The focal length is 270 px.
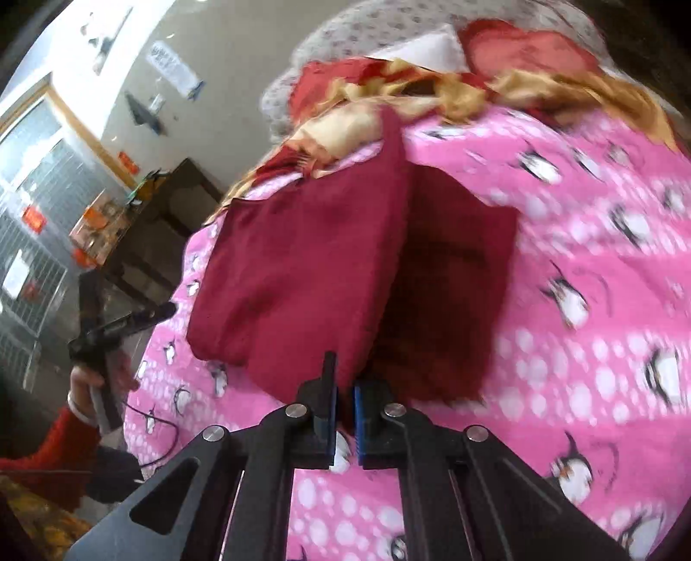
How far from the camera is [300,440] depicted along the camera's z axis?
7.0 cm

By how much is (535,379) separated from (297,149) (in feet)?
1.513

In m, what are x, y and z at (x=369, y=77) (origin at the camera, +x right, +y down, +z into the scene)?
(0.044, -0.413, 0.394)

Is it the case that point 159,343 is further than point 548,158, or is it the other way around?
point 159,343

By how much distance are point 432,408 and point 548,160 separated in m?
0.248

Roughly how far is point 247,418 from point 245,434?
0.699 ft

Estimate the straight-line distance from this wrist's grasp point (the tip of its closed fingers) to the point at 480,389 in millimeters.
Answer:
98

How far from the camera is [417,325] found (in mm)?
169

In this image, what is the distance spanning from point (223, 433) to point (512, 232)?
20.3cm

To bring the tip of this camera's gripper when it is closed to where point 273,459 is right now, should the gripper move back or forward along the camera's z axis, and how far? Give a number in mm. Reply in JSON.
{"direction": "back", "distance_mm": 72}

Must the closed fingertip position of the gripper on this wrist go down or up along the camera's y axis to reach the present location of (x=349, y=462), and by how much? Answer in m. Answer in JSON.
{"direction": "down", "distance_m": 0.093}

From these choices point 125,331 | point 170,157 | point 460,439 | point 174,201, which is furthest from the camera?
point 174,201

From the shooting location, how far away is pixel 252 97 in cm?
107.5

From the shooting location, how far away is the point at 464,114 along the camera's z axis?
0.252 meters

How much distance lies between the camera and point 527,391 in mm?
143

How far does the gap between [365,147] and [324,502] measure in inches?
15.93

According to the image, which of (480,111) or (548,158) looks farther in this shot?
(480,111)

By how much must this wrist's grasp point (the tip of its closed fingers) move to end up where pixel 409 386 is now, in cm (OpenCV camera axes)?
(3.8, 2.4, 2.6)

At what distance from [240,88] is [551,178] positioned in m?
1.501

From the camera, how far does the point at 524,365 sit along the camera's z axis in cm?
14.9

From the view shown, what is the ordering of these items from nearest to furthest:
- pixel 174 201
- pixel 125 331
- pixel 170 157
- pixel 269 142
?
pixel 125 331
pixel 269 142
pixel 170 157
pixel 174 201

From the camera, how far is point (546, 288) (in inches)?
6.49

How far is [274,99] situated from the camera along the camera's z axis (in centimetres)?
81.6

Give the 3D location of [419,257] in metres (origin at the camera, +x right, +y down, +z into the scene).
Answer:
(0.050, -0.023, 0.177)

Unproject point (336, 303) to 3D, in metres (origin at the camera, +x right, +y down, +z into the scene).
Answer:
(-0.007, 0.009, 0.174)

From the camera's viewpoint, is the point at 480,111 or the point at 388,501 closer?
the point at 388,501

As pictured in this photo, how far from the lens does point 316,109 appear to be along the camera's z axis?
1.650 ft
